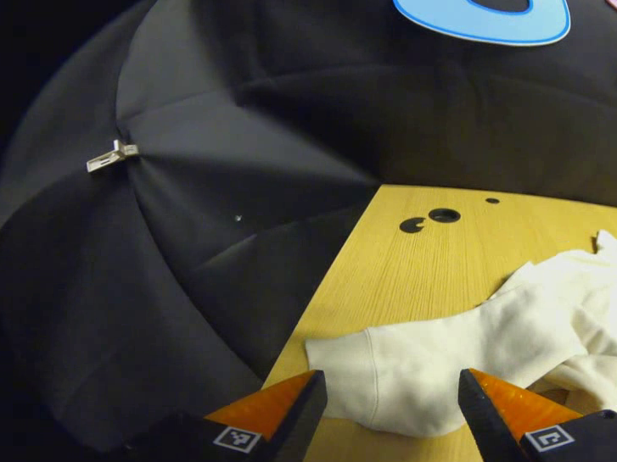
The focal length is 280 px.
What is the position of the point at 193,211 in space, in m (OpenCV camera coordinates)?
(-0.234, -0.047, 0.509)

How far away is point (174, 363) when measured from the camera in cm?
43.8

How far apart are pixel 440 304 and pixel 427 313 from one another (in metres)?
0.019

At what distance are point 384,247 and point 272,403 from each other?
0.308m

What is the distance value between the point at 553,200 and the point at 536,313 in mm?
413

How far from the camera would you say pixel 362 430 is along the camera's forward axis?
0.490 ft

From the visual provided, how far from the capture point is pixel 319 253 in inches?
23.40

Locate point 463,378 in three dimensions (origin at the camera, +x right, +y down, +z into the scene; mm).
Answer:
(78, 92, 108)

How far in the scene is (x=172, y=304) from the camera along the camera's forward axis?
0.479 m

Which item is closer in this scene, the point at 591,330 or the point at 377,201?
the point at 591,330

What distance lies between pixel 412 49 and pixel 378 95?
112 mm

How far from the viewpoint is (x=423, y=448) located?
120mm

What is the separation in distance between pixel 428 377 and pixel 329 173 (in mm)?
464

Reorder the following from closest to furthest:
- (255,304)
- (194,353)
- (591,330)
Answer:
1. (591,330)
2. (194,353)
3. (255,304)

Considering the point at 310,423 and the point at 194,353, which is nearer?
the point at 310,423

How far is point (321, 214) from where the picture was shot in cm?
59.1

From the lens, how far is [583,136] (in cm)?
26.5

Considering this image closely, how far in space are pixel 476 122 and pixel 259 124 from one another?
39.4 cm

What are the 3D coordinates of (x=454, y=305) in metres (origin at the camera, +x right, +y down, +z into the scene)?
(0.149, 0.089, 0.242)

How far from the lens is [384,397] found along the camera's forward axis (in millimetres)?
165

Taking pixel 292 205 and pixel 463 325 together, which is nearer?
pixel 463 325

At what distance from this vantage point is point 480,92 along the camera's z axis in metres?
0.325

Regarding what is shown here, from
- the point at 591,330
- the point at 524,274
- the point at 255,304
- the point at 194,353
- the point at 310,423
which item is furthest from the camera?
the point at 255,304
